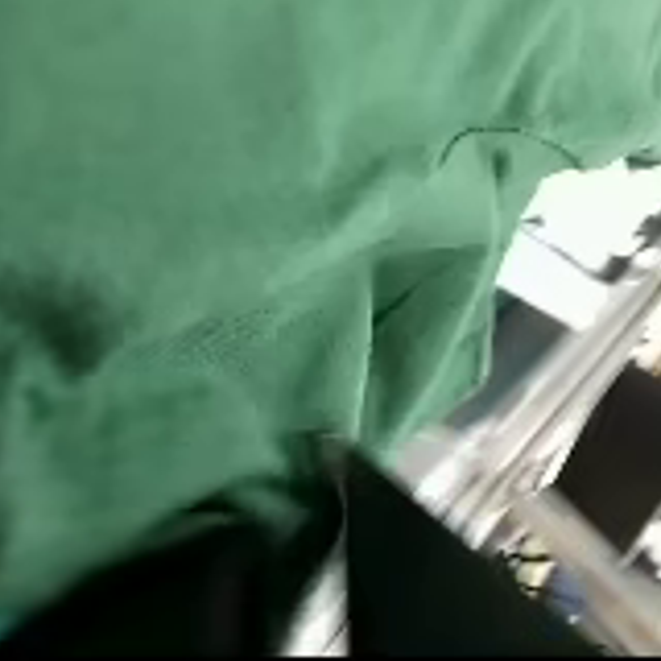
the surface at 543,468-the surface at 630,460 closer to camera: the surface at 543,468
3D dist the surface at 601,489 to the surface at 559,530: 16.9 centimeters
the surface at 601,489 depth from viewpoint: 68.8 centimeters
true distance the surface at 625,353 to the surface at 625,559: 14.5 centimeters
dist the surface at 630,460 to the surface at 543,468: 11.8 centimeters
sensor-to-surface at 568,431 distance: 61.3 centimeters
the surface at 625,353 range from camera: 70.9 centimeters
the surface at 625,559 camera range: 70.3 centimeters
